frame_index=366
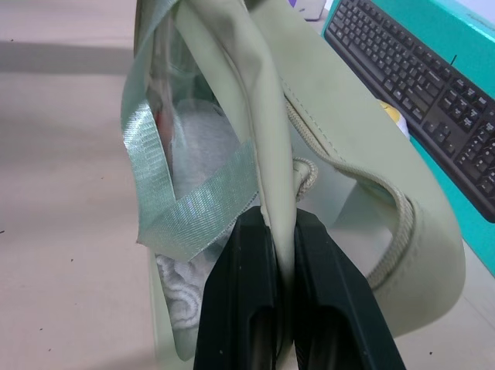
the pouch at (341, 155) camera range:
4 in
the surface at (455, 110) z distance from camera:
13 in
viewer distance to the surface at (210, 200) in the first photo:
5 in
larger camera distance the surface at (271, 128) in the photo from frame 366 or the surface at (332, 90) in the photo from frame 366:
the surface at (332, 90) in the photo from frame 366
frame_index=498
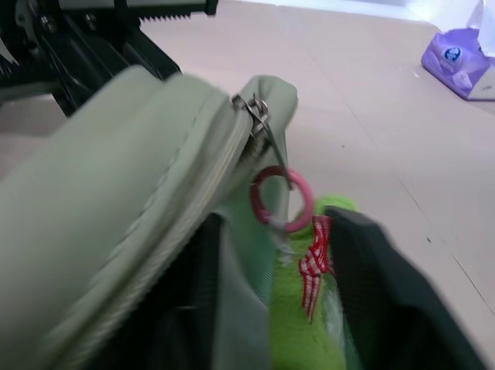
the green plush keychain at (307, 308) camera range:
5 in
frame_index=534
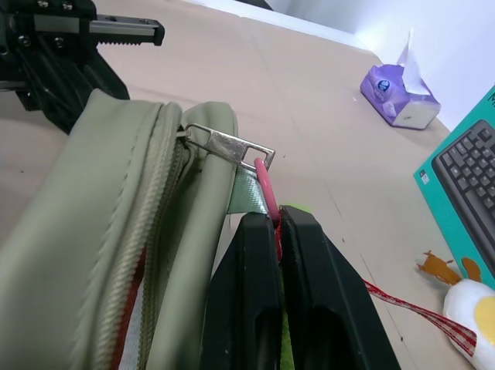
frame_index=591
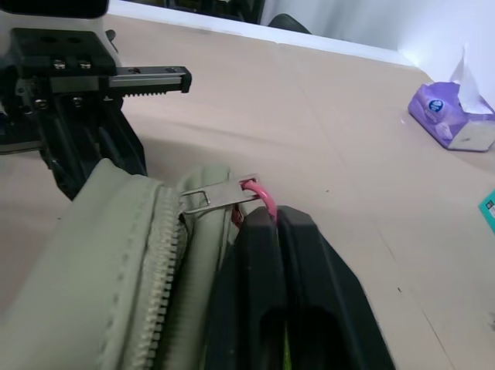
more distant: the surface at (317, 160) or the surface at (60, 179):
the surface at (317, 160)
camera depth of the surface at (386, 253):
12 in
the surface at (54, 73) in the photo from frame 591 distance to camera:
5 in
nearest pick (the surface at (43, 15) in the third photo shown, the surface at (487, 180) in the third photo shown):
the surface at (43, 15) in the third photo shown
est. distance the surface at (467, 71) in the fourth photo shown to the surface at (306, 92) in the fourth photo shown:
10 in
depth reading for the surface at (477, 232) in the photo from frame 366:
12 in
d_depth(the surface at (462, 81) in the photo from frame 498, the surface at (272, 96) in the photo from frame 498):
15 in
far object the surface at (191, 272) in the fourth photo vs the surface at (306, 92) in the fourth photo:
the surface at (306, 92) in the fourth photo
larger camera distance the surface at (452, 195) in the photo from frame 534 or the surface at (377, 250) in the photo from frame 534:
the surface at (452, 195) in the photo from frame 534
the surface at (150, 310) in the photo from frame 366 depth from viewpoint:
8 in
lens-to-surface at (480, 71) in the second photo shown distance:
17 in
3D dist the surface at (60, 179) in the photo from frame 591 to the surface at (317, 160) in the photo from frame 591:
13 in
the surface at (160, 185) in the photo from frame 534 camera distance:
3 in
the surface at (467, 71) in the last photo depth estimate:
19 in
